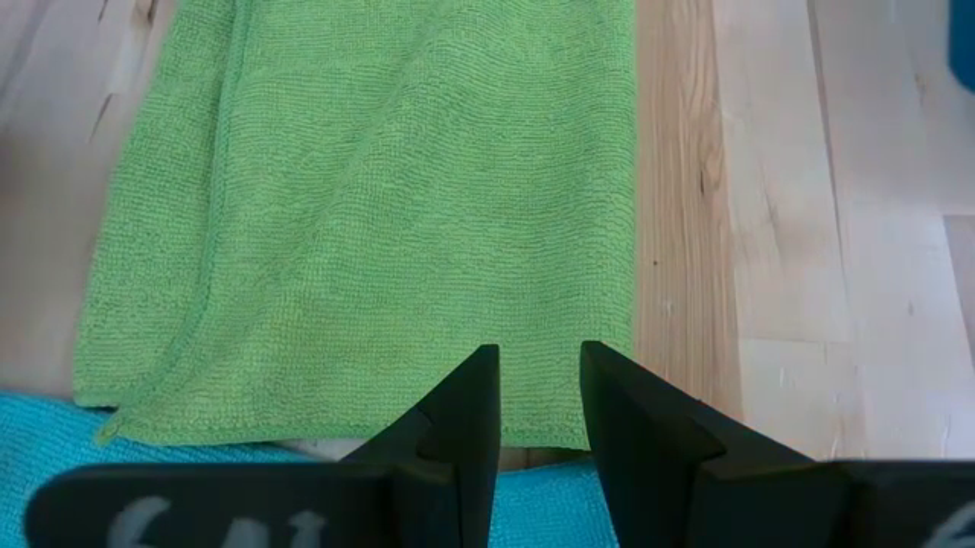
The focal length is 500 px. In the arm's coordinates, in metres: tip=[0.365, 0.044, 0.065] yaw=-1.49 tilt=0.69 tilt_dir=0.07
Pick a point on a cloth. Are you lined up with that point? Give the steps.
Cloth: pixel (370, 213)
Where the gripper would land if lowered vertically: (520, 397)
Gap right in the picture ≈ -0.057 m
Gap up in the picture ≈ 0.070 m
Picture right, in the arm's axes = (cos(yaw), sin(yaw)) = (cos(-1.49), sin(-1.49)) = (0.081, -0.997)
Picture up, in the arm's axes = (-sin(yaw), cos(yaw)) = (0.997, 0.081)
Move = gap right · picture right + gap up · picture up = -0.057 · (0.081, -0.997) + 0.070 · (0.997, 0.081) = (0.065, 0.062) m
New position = tip + move = (0.365, 0.044) + (0.065, 0.062) = (0.430, 0.106) m
Distance to move = √(0.065² + 0.062²) = 0.090 m
Lined up (within 0.02 m)? 0.090 ≥ 0.02, so no
